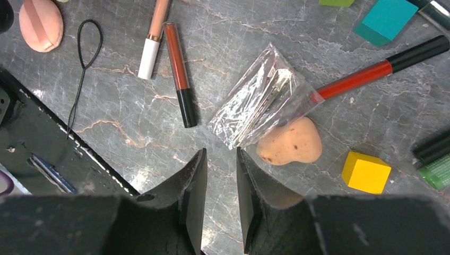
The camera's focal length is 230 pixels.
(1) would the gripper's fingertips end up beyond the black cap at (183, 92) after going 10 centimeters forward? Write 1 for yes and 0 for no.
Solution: 1
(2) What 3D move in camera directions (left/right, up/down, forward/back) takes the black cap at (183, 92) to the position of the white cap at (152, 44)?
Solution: Left by 3.1 centimeters / up by 4.8 centimeters / forward by 0.1 centimeters
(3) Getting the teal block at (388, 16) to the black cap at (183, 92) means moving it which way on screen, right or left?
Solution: Left
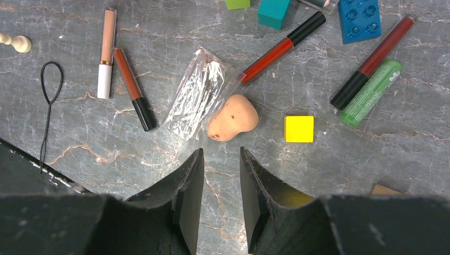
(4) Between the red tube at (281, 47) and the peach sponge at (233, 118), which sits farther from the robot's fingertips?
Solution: The red tube
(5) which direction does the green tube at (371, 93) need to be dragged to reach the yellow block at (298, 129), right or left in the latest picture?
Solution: Left
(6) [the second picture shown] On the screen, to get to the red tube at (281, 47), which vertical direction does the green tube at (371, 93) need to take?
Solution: Up
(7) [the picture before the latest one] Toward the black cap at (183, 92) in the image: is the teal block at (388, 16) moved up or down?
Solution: Down
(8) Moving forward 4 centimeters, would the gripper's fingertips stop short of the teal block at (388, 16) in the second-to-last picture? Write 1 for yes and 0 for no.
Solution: 1
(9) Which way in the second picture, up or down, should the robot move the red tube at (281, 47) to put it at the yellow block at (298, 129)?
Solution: Down
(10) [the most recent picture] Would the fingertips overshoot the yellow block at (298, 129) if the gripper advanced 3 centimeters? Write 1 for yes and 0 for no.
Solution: 0
